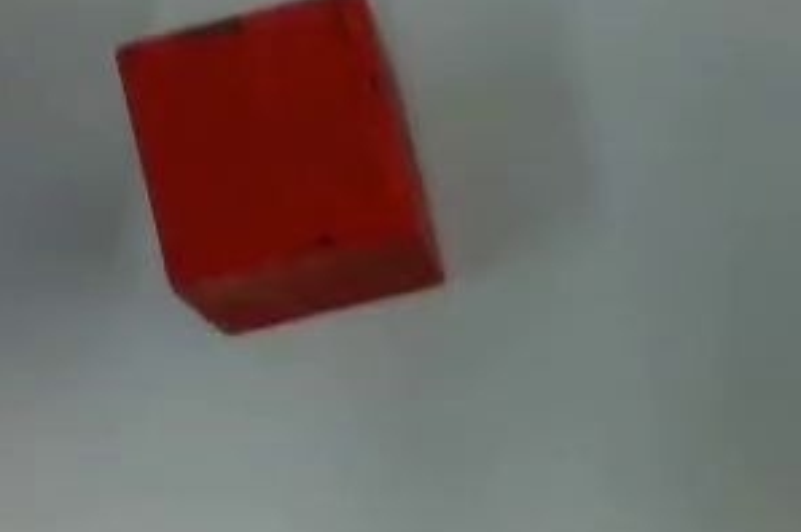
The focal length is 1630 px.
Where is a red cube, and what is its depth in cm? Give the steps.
Location: (278, 159)
Opposite edges: (242, 17), (315, 312)
Size in the image = √((315 − 242)² + (312 − 17)²) = 304 px
Physical size ≈ 6.0 cm
Distance = focal length × physical size / size in the image = 1630 × 6.0 / 304 = 32.2 cm
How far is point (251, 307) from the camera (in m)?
0.323
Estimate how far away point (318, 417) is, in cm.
34.1
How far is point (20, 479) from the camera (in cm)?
34.4
